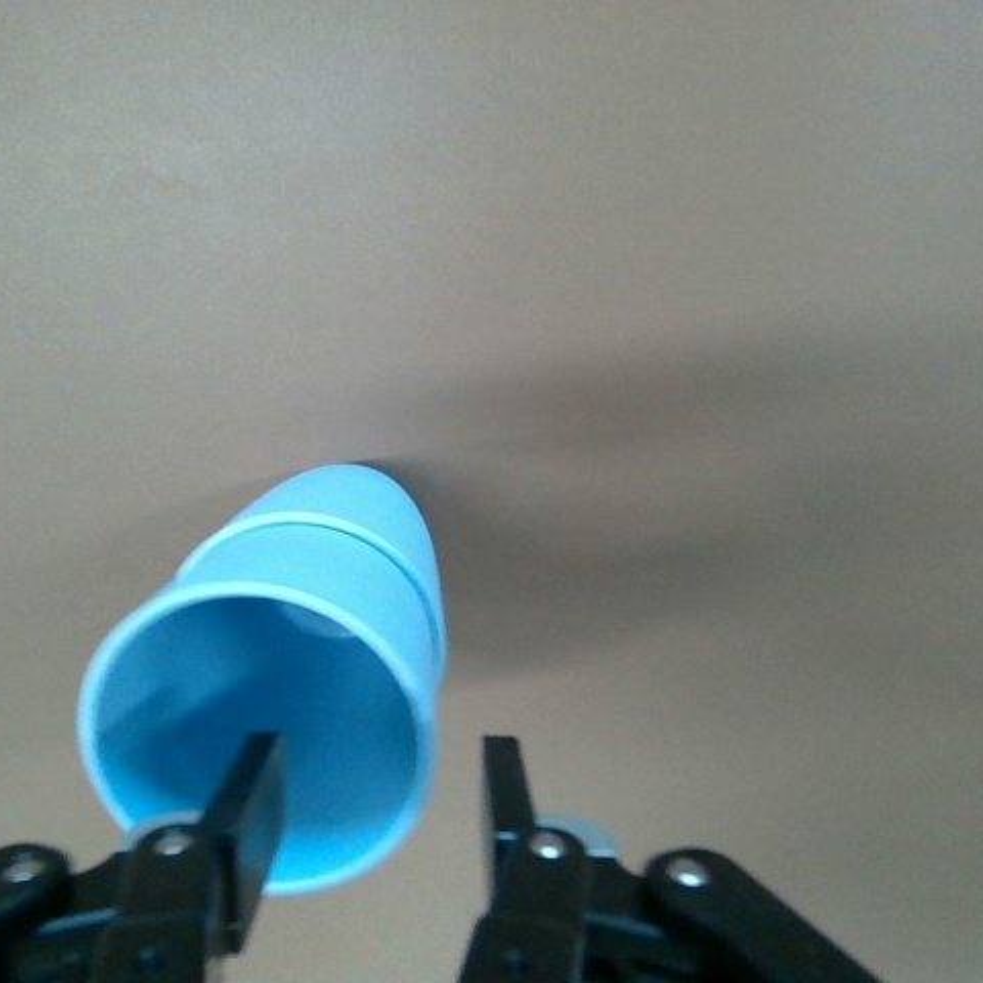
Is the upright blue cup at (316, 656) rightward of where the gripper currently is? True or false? false
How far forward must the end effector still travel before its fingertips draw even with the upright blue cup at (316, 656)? About 10.8 cm, forward only.
